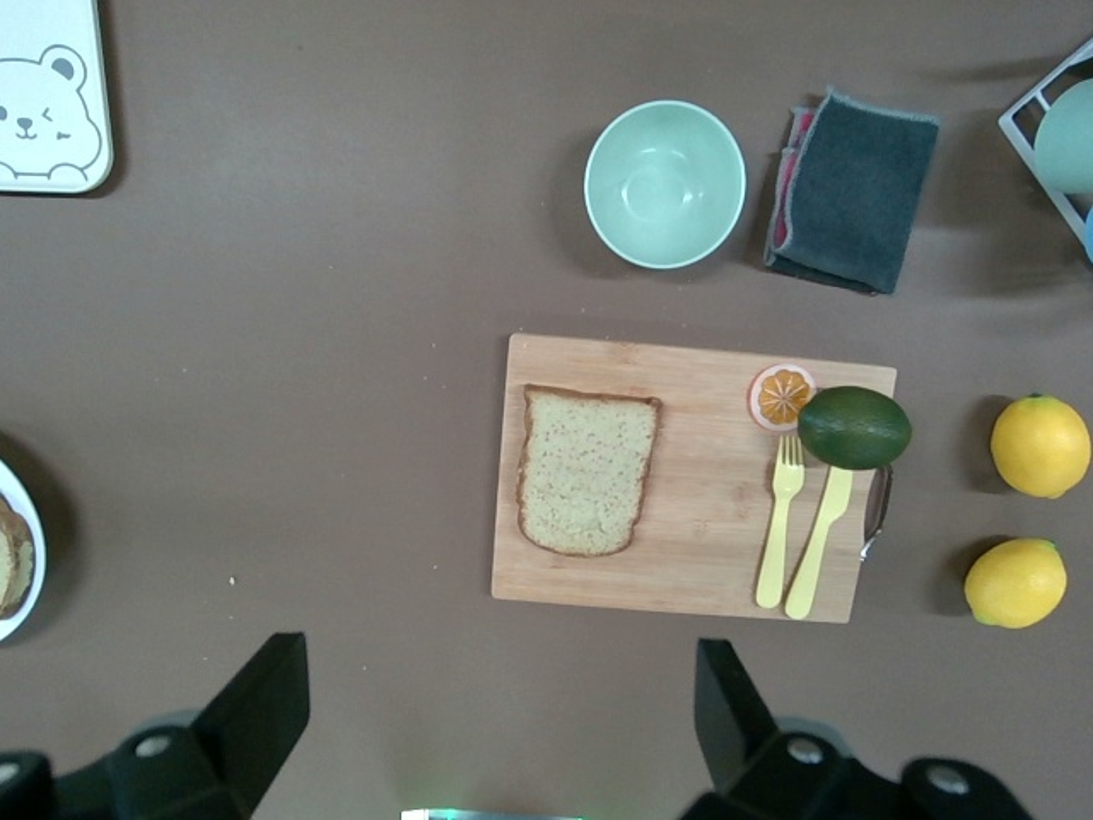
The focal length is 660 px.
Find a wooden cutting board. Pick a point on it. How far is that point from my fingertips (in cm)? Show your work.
Where the fingertips would meet: pixel (507, 653), depth ≈ 16.4 cm
Wooden cutting board: pixel (692, 556), depth ≈ 59.2 cm
Ahead = object depth − fingertip depth = 59.2 − 16.4 = 42.8 cm
Right of the fingertips ≈ 13.8 cm
Down from the fingertips ≈ 6.9 cm
Straight-line distance = √(ahead² + right² + down²) = √(42.8² + 13.8² + 6.9²) = 45.5 cm
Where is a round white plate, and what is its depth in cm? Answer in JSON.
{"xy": [12, 491], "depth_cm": 56.0}
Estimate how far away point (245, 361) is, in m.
0.57
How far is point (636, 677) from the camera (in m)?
0.63
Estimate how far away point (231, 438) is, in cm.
58.3
